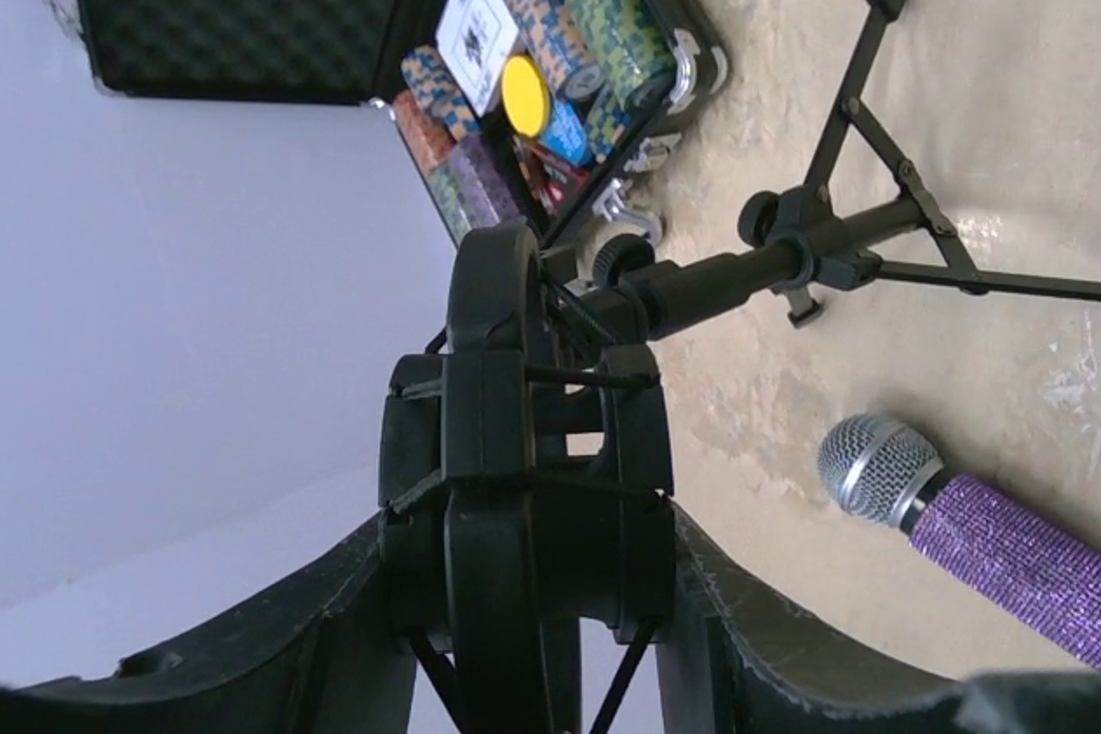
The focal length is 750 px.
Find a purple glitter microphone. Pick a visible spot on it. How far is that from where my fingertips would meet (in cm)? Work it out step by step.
Where the fingertips would meet: at (539, 506), depth: about 14.8 cm
Purple glitter microphone: at (1082, 602), depth: about 28.8 cm
Forward = object depth - fingertip depth = 28.8 - 14.8 = 14.0 cm
Right of the fingertips: about 20.3 cm
Down from the fingertips: about 6.1 cm
Straight-line distance = sqrt(forward^2 + right^2 + down^2) = sqrt(14.0^2 + 20.3^2 + 6.1^2) = 25.4 cm
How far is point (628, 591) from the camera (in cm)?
11.2
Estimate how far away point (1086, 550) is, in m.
0.297
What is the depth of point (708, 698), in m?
0.079
